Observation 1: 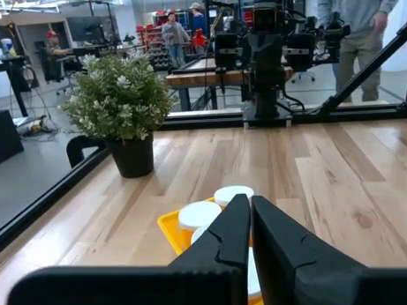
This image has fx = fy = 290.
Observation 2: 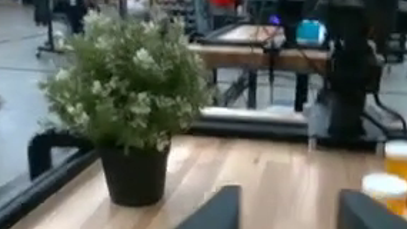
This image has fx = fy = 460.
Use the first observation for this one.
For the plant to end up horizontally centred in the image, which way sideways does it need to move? right
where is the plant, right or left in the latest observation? left
